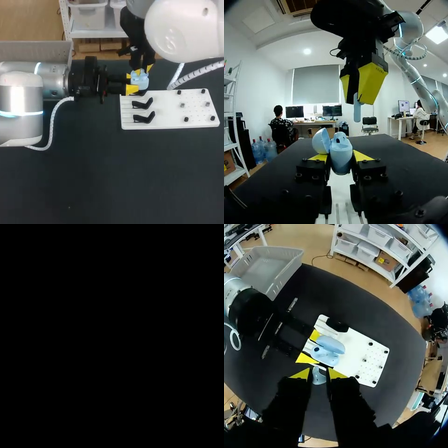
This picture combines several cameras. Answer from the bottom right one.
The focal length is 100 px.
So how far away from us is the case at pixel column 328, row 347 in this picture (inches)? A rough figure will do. approximately 6 inches
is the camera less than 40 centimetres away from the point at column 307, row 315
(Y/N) Y
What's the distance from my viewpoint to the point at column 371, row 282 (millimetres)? approximately 1313 millimetres
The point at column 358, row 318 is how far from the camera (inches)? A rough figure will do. approximately 14 inches
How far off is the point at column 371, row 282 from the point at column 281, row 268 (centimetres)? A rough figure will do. approximately 138 centimetres
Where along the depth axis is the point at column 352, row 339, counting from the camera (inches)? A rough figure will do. approximately 13 inches
